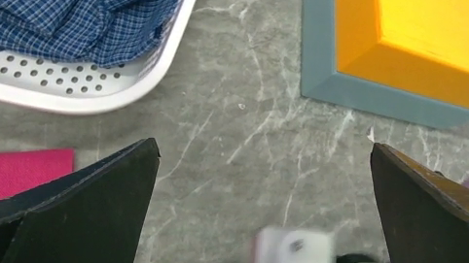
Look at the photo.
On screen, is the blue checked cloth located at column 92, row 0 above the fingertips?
yes
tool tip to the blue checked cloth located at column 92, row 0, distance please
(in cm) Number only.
28.0
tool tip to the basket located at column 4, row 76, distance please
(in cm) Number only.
29.0
